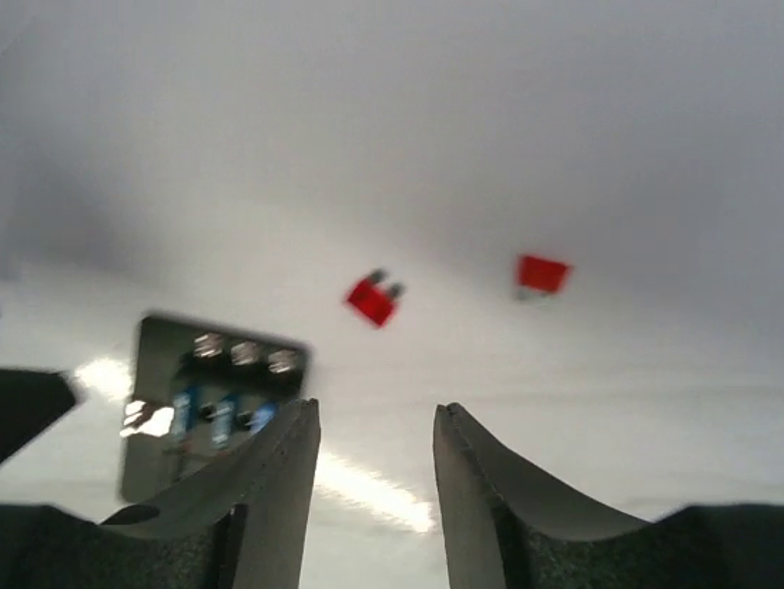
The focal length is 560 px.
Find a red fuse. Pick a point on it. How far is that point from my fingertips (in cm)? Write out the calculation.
Where the fingertips would meet: at (364, 414), depth: about 14.9 cm
Red fuse: at (374, 300), depth: about 22.3 cm
Forward = object depth - fingertip depth = 22.3 - 14.9 = 7.4 cm
Right of the fingertips: about 0.1 cm
Down from the fingertips: about -3.6 cm
Straight-line distance = sqrt(forward^2 + right^2 + down^2) = sqrt(7.4^2 + 0.1^2 + (-3.6)^2) = 8.2 cm
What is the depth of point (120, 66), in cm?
20.7
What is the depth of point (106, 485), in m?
0.25
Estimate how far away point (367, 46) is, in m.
0.20
